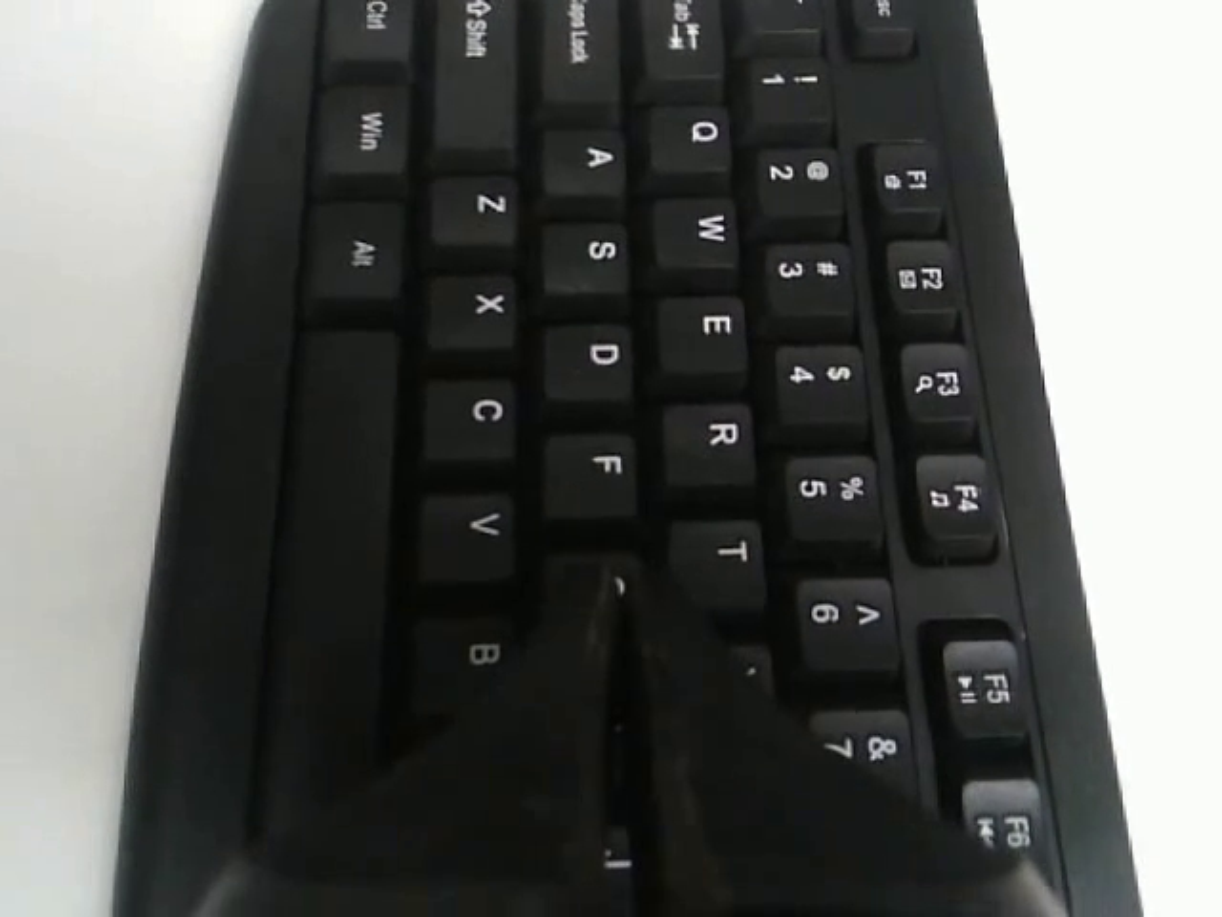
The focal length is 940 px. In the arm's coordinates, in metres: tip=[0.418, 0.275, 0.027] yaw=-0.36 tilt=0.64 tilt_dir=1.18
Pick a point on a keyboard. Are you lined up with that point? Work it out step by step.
Keyboard: pixel (638, 285)
Where the gripper would land if it went straight down: (613, 685)
Offset right in the image ≈ 0.004 m
Offset up in the image ≈ 0.066 m
Image right, in the arm's axes = (cos(yaw), sin(yaw)) = (cos(-0.36), sin(-0.36)) = (0.936, -0.352)
Image up, in the arm's axes = (-sin(yaw), cos(yaw)) = (0.352, 0.936)
Move = offset right * image right + offset up * image up = 0.004 * (0.936, -0.352) + 0.066 * (0.352, 0.936) = (0.027, 0.060) m
Target = tip + move = (0.418, 0.275) + (0.027, 0.060) = (0.445, 0.335) m
Length of the move = sqrt(0.027^2 + 0.060^2) = 0.066 m
Lined up (within 0.02 m)? 0.066 >= 0.02, so no
